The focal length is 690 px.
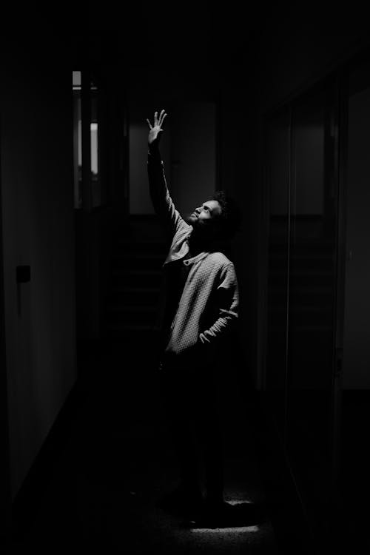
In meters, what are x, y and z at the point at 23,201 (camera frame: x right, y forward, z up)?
(-0.81, 3.45, 0.38)

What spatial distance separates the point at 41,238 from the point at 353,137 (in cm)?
219

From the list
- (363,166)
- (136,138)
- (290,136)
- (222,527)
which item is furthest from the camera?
(136,138)

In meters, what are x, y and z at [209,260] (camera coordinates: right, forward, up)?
(0.11, 3.20, 0.08)

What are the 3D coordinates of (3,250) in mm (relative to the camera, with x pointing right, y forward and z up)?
(-786, 2967, 117)

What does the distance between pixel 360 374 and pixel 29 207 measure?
2687 millimetres

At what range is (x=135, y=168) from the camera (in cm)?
1427

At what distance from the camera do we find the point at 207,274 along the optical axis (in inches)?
125

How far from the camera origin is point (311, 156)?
3.37 meters

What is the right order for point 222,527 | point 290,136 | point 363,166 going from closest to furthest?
point 222,527
point 290,136
point 363,166

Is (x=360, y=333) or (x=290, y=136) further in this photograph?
(x=360, y=333)

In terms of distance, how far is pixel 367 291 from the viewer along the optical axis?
4.86 meters

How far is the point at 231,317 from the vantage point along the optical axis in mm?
3156

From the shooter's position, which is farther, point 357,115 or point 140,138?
point 140,138

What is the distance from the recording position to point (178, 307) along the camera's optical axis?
3209 millimetres

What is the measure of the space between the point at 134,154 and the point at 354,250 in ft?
32.2

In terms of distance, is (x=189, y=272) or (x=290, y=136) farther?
(x=290, y=136)

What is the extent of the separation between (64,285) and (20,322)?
144 cm

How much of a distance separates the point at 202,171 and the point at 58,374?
10.1m

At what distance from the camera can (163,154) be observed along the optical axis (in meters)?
14.1

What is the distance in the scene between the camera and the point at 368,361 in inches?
193

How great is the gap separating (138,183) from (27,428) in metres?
11.1

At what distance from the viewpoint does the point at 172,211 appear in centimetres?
343
